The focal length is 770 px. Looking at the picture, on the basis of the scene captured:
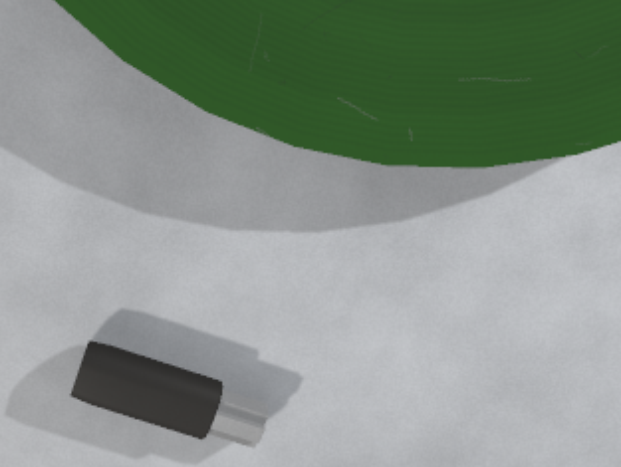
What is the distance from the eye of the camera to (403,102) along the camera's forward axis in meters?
0.188

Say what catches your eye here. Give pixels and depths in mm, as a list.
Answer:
- plug (167, 396): 212 mm

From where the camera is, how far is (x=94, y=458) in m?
0.230

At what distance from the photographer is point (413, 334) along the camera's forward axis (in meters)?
0.227

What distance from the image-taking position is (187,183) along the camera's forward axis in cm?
20.6

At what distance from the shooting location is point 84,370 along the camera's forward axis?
0.207 metres

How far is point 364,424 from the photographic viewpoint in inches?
9.26

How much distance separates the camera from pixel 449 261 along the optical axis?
0.725 feet

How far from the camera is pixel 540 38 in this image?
0.191 meters

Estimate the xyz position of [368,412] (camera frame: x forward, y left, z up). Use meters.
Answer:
(0.234, -0.017, -0.054)
